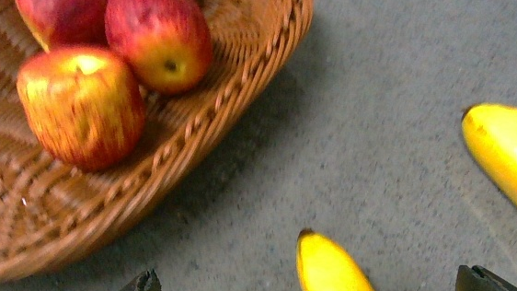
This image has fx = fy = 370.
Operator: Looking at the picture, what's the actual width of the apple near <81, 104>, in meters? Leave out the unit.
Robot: 0.063
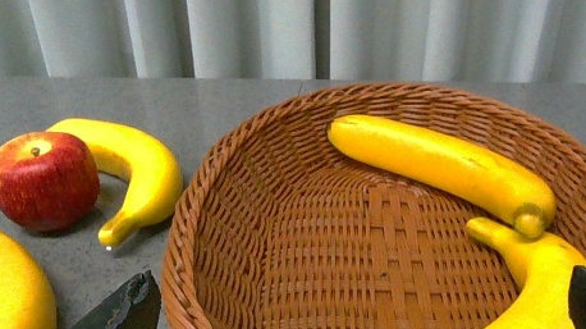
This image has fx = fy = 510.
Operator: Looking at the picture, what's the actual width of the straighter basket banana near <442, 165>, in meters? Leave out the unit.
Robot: 0.039
